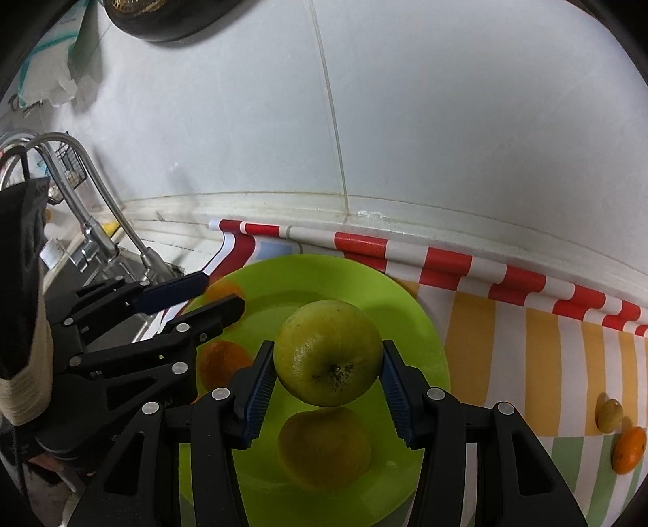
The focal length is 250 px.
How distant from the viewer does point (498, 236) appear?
0.525ft

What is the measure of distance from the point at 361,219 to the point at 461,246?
85mm

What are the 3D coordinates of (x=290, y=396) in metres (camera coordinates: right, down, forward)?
(-0.025, 0.079, 0.154)

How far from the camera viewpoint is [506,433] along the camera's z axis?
50 millimetres

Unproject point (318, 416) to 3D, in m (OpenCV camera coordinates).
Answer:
(-0.004, 0.065, 0.105)

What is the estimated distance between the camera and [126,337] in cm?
23.8

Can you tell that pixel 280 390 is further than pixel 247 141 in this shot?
No

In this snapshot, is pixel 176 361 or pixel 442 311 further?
pixel 442 311

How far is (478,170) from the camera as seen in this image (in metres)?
0.135

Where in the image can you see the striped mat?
[539, 357]

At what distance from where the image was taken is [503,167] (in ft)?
0.405

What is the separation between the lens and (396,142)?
0.481 feet

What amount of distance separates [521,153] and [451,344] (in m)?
0.144

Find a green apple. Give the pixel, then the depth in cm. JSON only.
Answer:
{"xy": [328, 353], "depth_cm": 9.4}

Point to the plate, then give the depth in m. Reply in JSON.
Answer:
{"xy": [421, 324], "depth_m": 0.157}

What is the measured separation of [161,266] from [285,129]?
21.8 centimetres

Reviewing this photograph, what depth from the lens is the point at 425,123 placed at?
12.8cm

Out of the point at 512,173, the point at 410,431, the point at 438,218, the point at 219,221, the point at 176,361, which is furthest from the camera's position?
the point at 219,221

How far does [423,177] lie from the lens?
0.519 ft

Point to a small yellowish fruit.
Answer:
(610, 416)

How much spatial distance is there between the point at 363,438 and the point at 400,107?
7.42 inches
